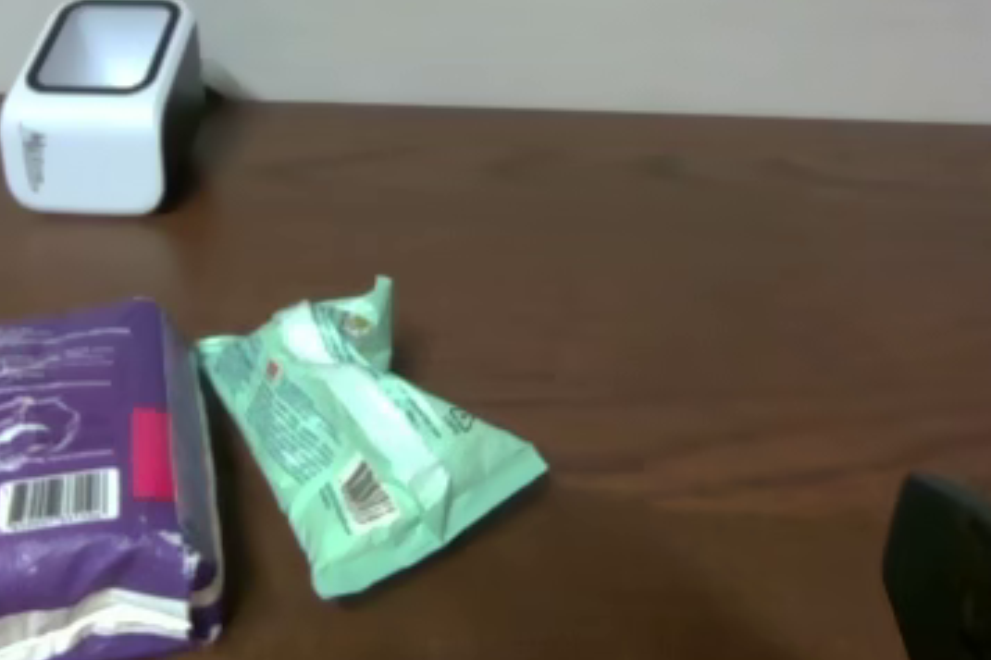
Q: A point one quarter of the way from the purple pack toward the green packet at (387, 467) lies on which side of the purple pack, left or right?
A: Right.
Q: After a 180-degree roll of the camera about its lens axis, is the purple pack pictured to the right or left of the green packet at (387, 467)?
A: Right.
